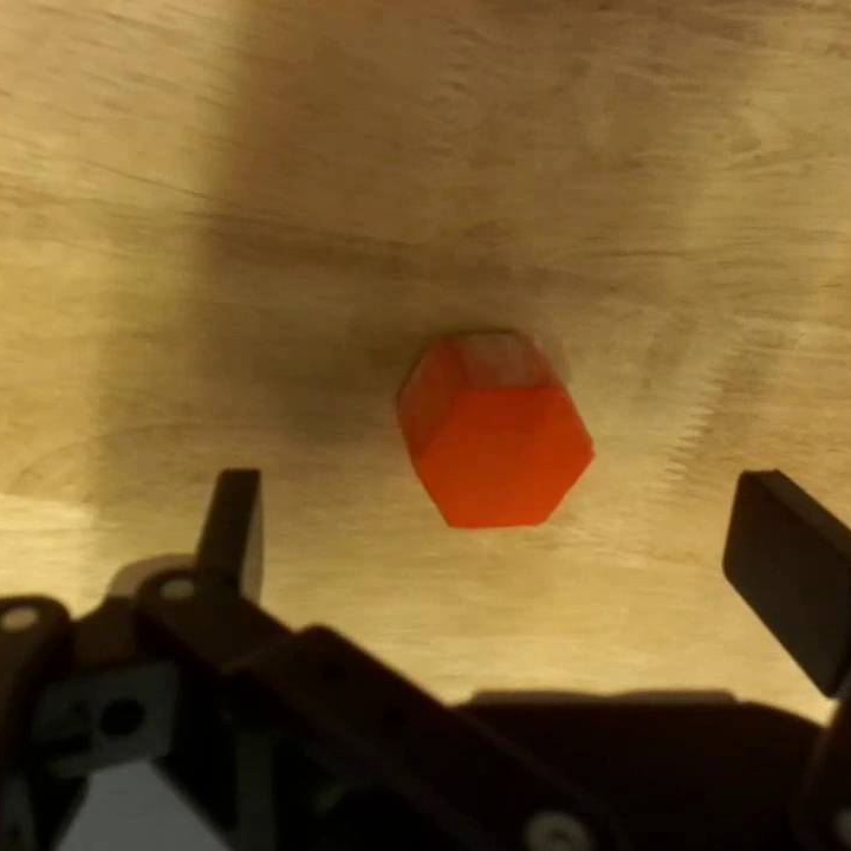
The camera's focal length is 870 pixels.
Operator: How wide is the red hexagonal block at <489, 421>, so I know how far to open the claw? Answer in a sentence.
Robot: The breadth of the red hexagonal block at <489, 421> is about 3.4 cm.
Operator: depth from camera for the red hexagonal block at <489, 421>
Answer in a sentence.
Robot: Seen from the camera, the red hexagonal block at <489, 421> lies at a depth of 17.5 cm.
